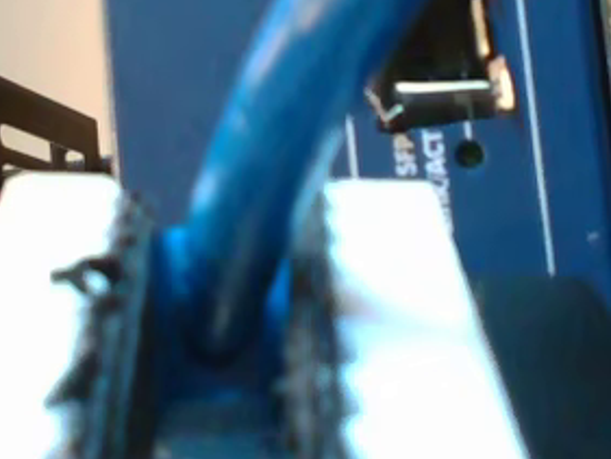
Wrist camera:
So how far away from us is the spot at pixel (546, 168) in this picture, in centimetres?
approx. 11 cm

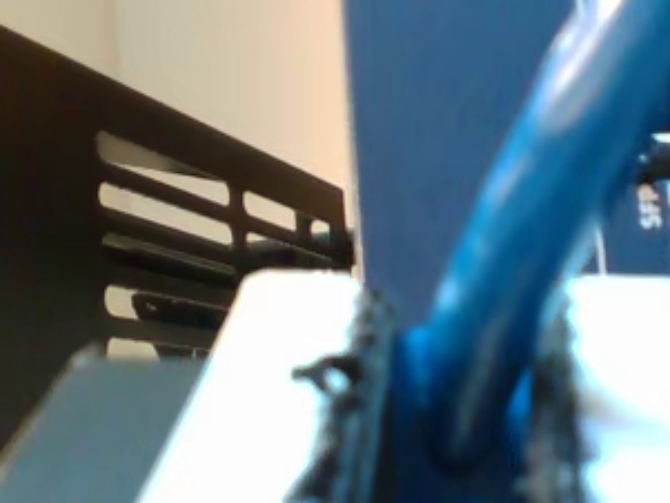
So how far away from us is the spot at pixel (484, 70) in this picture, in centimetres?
approx. 12 cm

